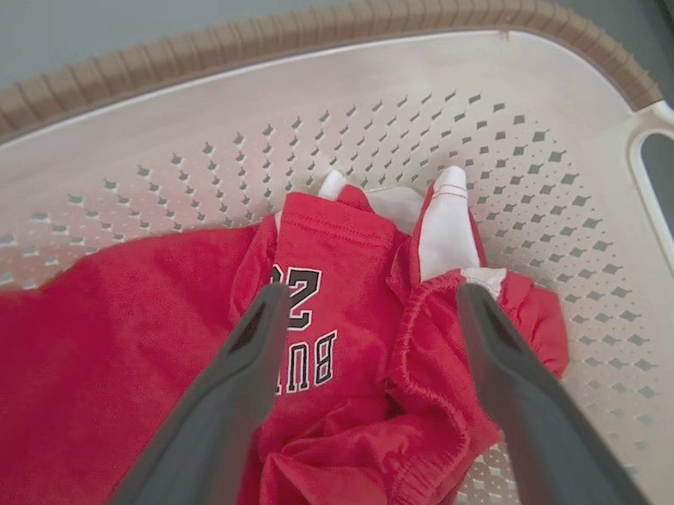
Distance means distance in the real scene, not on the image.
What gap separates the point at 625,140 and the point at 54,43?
31.7 centimetres

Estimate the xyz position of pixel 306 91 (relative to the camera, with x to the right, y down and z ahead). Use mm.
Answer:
(-11, -58, 151)

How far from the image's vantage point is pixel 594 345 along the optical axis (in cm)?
19.2

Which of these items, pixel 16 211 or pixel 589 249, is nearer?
pixel 16 211

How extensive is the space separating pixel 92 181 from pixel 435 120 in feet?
0.455

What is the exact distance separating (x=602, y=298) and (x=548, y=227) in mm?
41

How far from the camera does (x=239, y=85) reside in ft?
0.447

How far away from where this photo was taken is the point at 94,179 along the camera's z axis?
15.3cm

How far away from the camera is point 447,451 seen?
160mm

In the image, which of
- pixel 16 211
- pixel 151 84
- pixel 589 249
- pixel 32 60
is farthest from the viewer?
pixel 32 60

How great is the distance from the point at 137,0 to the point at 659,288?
13.36 inches

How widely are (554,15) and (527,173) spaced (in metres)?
0.077

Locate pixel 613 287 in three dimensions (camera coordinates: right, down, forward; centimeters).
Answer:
(12.4, 1.6, 17.9)

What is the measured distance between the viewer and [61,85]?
0.367ft

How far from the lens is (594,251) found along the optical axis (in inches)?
7.15

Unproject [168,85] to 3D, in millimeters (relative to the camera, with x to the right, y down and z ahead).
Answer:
(-49, -49, 127)

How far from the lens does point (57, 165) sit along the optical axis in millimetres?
139

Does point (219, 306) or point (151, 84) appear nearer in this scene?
point (151, 84)

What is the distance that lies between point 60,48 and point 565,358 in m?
0.340

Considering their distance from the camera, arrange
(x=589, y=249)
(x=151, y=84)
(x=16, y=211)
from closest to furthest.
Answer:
(x=151, y=84) < (x=16, y=211) < (x=589, y=249)

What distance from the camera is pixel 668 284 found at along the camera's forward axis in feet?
0.517

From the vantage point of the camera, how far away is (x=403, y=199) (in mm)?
233
